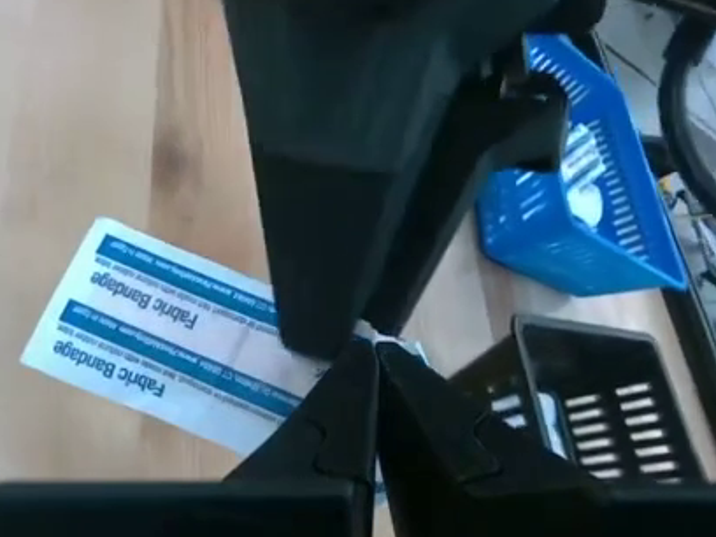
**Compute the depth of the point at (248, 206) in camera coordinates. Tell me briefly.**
Roughly 21.2 cm.

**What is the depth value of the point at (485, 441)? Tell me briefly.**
Close to 6.8 cm.

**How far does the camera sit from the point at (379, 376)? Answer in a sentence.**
That's 9.0 cm.

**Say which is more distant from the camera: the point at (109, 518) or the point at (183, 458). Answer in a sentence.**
The farther one is the point at (183, 458).

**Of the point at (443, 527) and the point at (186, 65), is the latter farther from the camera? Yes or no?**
Yes.

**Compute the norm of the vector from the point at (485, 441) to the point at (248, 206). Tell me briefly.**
About 16.0 cm apart.

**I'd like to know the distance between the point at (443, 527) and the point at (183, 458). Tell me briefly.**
Roughly 11.4 cm.

